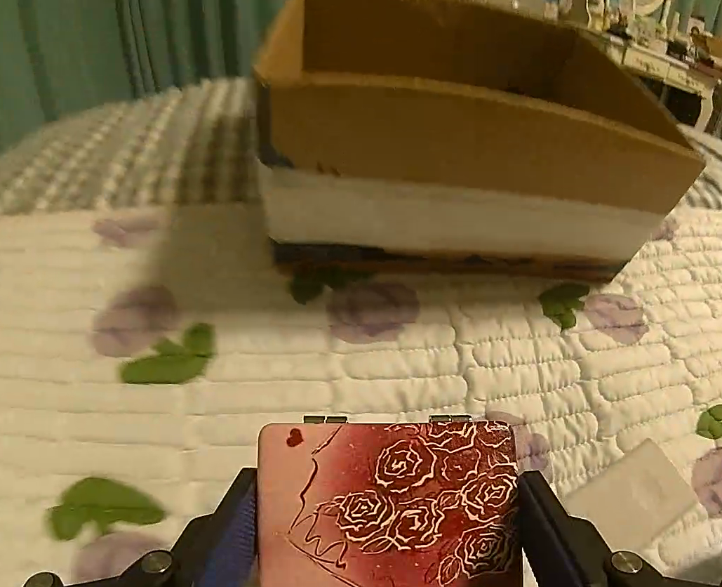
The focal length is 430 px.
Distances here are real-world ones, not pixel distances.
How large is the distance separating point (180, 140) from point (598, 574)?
1.154 ft

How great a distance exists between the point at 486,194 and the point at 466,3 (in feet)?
0.640

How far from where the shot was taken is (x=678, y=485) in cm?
12.9

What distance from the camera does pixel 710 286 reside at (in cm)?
23.3

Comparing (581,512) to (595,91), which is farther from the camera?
(595,91)

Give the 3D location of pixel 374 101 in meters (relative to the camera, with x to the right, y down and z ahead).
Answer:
(0.004, -0.069, 0.145)

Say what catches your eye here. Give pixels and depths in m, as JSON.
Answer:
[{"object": "red compact", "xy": [389, 541], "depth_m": 0.091}, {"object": "bed", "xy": [57, 307], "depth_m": 0.191}, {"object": "cardboard box", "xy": [464, 166], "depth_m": 0.168}]

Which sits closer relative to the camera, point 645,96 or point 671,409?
point 671,409

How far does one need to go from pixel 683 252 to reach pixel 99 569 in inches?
15.20

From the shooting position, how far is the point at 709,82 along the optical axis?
4.588ft

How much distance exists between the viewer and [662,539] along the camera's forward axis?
12.8 cm

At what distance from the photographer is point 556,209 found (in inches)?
7.45

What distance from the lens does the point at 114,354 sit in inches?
7.09

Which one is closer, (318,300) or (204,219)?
(318,300)

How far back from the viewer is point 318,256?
21.4 cm

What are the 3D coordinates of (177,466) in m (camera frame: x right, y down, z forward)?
(-0.074, 0.065, 0.150)

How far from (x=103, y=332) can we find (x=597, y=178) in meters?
0.246

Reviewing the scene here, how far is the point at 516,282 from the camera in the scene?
0.234 m
